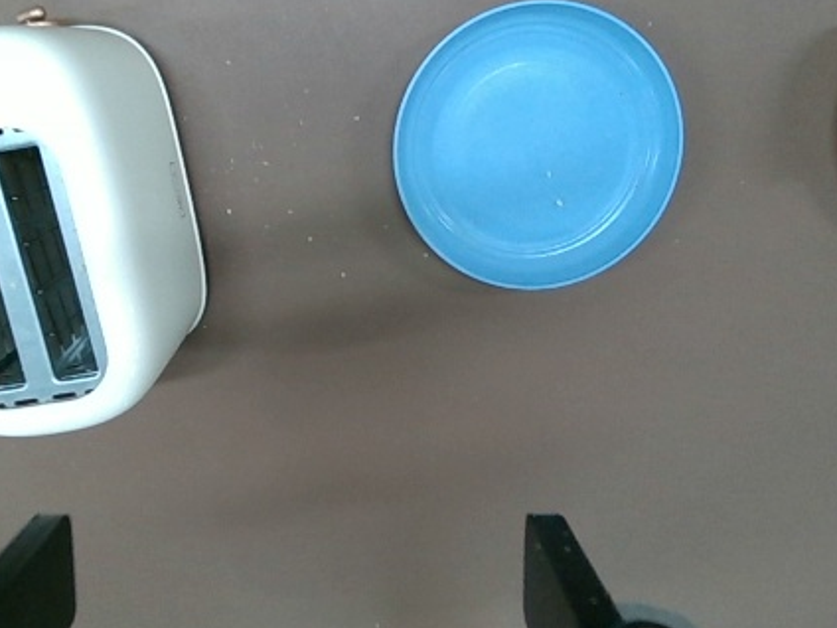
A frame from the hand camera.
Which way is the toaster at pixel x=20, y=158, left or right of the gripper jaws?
left

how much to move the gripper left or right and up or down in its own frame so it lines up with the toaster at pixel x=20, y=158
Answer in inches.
left 6.7 inches and up 3.3 inches

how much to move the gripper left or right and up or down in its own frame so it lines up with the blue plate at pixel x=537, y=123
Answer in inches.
right 5.6 inches and up 4.4 inches

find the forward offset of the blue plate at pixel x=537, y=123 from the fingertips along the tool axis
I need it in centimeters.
around 38.5 centimeters

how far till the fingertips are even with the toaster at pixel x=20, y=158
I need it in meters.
around 0.263 meters

